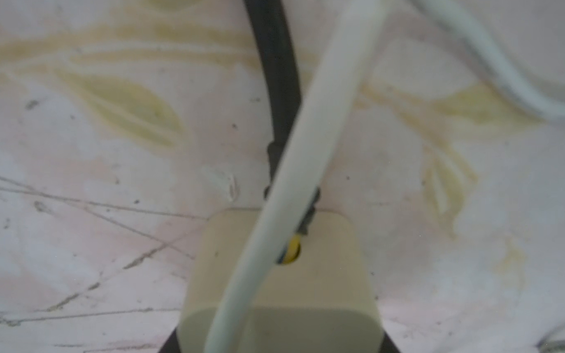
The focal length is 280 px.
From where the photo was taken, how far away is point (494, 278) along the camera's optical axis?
0.272ft

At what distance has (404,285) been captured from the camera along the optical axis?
8.5 cm

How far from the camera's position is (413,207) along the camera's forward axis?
0.071m

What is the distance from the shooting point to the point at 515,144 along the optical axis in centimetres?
6.2

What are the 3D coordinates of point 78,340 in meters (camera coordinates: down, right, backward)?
(0.058, -0.078, -0.107)

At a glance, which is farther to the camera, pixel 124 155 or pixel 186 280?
pixel 186 280

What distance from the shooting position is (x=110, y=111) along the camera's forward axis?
0.198ft

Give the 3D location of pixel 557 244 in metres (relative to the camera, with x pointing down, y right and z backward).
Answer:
(0.017, 0.073, -0.076)

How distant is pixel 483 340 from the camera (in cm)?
9.5

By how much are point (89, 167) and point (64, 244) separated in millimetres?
29

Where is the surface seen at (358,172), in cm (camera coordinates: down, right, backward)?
(-0.1, 1.8, -6.6)

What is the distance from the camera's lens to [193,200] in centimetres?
7.2

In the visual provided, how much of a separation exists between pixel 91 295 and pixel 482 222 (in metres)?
0.120

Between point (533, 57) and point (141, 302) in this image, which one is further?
point (141, 302)

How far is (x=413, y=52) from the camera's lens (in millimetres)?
53

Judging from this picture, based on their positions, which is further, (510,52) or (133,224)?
(133,224)

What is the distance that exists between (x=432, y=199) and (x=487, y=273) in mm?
32

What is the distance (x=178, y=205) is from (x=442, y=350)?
10.0cm

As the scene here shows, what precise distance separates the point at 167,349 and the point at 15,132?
6.0 cm

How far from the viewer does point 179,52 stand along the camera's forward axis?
5.4 cm
